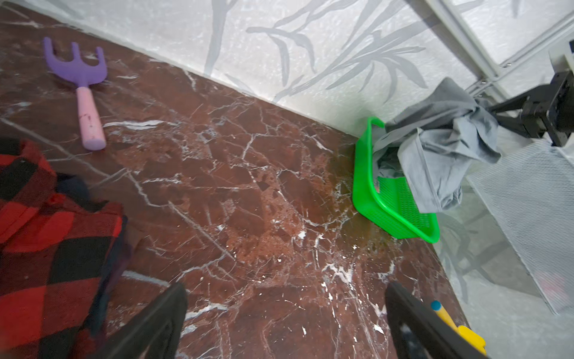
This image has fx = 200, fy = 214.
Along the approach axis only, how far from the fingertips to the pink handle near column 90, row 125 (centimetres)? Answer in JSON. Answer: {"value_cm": 24.1}
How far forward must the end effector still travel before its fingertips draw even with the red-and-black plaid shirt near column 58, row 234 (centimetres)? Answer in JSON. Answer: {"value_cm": 9.4}
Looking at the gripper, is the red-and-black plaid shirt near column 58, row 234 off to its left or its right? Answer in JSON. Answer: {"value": "left"}
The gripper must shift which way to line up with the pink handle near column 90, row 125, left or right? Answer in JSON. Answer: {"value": "left"}
